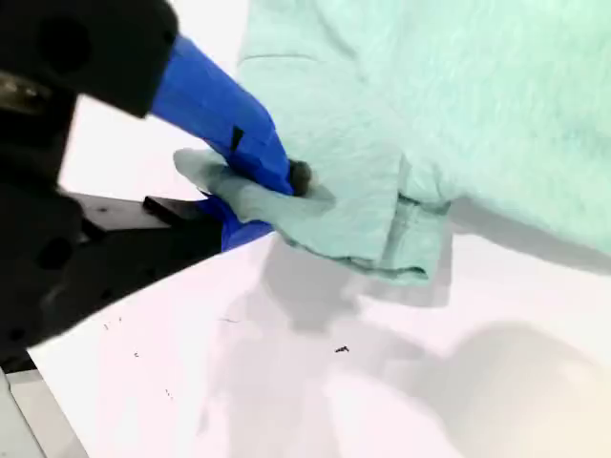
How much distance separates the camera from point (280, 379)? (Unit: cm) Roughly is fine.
The depth is 14cm.
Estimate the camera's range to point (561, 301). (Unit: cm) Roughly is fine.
Roughly 9cm from the viewpoint.
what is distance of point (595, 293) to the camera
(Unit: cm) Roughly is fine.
Depth: 9cm.
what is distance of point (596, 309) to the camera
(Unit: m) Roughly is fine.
Looks like 0.09m.
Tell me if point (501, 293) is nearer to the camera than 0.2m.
Yes
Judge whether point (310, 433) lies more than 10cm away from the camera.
Yes
